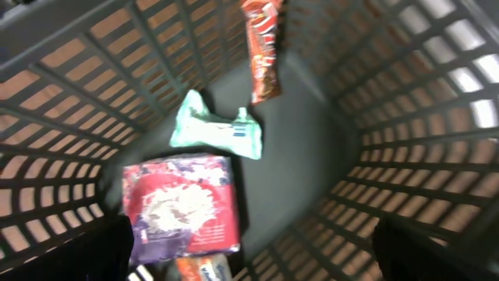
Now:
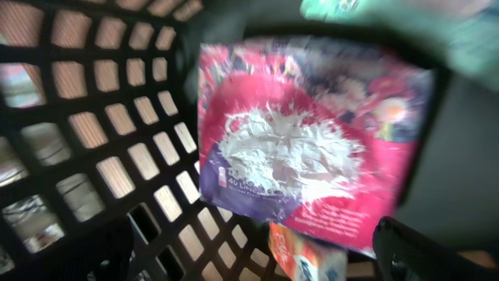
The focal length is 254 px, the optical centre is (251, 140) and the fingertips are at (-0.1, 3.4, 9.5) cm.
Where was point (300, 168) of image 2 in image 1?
[186, 210]
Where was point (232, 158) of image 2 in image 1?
[151, 216]
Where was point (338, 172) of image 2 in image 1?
[204, 206]
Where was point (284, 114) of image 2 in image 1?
[173, 187]
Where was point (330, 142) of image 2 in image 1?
[196, 193]
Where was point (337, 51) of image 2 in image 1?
[189, 156]
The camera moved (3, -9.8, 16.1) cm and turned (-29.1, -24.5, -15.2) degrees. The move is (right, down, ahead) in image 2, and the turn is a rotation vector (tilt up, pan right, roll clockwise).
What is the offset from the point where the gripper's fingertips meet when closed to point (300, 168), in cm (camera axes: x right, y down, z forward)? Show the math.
Match in image 1: (186, 210)
Lens distortion: small
With the camera's turn undone = (186, 210) rotated by (29.1, 24.5, 15.2) degrees = (299, 73)
Disparity in y = 73 - 168 = -95 px
Pixels from centre = 73 - 140 = -67 px
Depth = (focal length * move down - pixels from centre * move ahead) / disparity = (254 * (-9.8) - (-67) * 16.1) / (-95) = (-2489.2 - (-1078.7)) / (-95) = -1410.5 / (-95) = 14.8 cm
Right of the camera = (x - centre x) * depth / focal length = (300 - 251) * 14.8 / 254 = 2.9 cm
Down from the camera = (y - centre y) * depth / focal length = (168 - 140) * 14.8 / 254 = 1.6 cm
From the fingertips = (right, down, depth) - fingertips = (2.9, 1.6, 14.8) - (-0.1, 3.4, 9.5) = (3.0, -1.8, 5.3) cm
Between the fingers? no
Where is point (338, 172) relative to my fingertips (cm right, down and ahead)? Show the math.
Match in image 1: (204, 206)
Lens distortion: small
With the camera's turn undone = (204, 206) rotated by (29.1, 24.5, 15.2) degrees = (318, 74)
Disparity in y = 74 - 172 = -98 px
Pixels from centre = 74 - 140 = -66 px
Depth = (focal length * move down - pixels from centre * move ahead) / disparity = (254 * (-9.8) - (-66) * 16.1) / (-98) = (-2489.2 - (-1062.6)) / (-98) = -1426.6 / (-98) = 14.6 cm
Right of the camera = (x - centre x) * depth / focal length = (338 - 251) * 14.6 / 254 = 5.0 cm
Down from the camera = (y - centre y) * depth / focal length = (172 - 140) * 14.6 / 254 = 1.8 cm
From the fingertips = (right, down, depth) - fingertips = (5.0, 1.8, 14.6) - (-0.1, 3.4, 9.5) = (5.1, -1.6, 5.1) cm
Between the fingers? no
